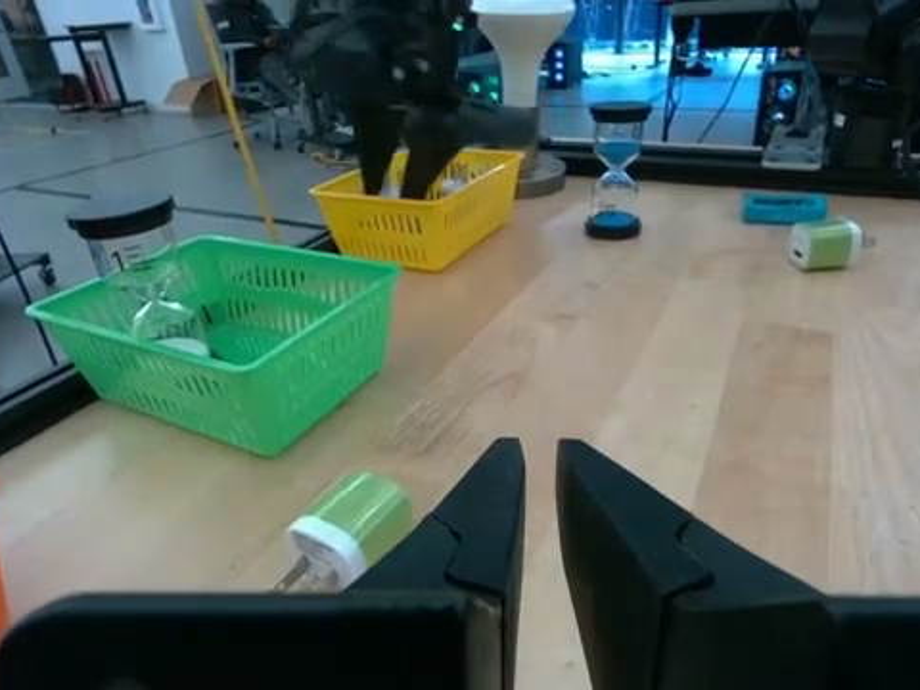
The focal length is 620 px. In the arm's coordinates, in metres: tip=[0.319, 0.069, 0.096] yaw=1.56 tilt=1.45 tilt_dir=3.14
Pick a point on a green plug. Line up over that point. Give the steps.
Green plug: pixel (347, 522)
Going straight down, the gripper lands: below the picture
Offset right in the picture ~ -0.055 m
Offset up in the picture ~ 0.063 m
Picture right, in the arm's axes = (cos(yaw), sin(yaw)) = (cos(1.56), sin(1.56)) = (0.011, 1.000)
Picture up, in the arm's axes = (-sin(yaw), cos(yaw)) = (-1.000, 0.011)
Move = offset right * picture right + offset up * picture up = -0.055 * (0.011, 1.000) + 0.063 * (-1.000, 0.011) = (-0.064, -0.054) m
New position = tip + move = (0.319, 0.069) + (-0.064, -0.054) = (0.255, 0.015) m
Distance to move = sqrt((-0.064)**2 + (-0.054)**2) = 0.084 m
Lined up before moving (within 0.02 m)? 0.084 >= 0.02, so no
